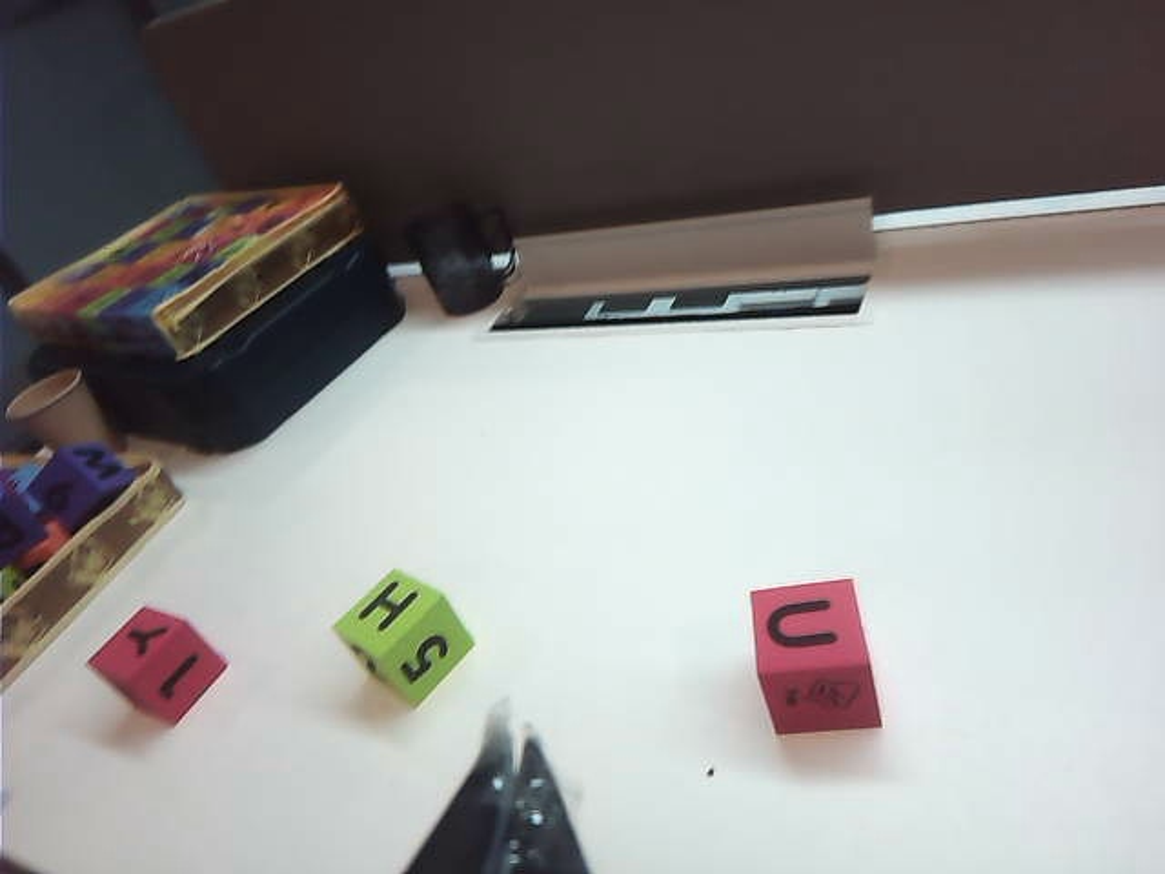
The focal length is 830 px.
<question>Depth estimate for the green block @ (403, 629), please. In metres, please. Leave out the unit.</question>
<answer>0.475</answer>
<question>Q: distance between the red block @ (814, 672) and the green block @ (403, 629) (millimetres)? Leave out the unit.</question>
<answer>231</answer>
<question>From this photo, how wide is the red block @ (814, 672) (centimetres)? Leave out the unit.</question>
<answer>4.9</answer>
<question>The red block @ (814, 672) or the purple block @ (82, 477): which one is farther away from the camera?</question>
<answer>purple block</answer>
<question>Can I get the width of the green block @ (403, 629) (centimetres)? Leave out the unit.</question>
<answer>6.8</answer>
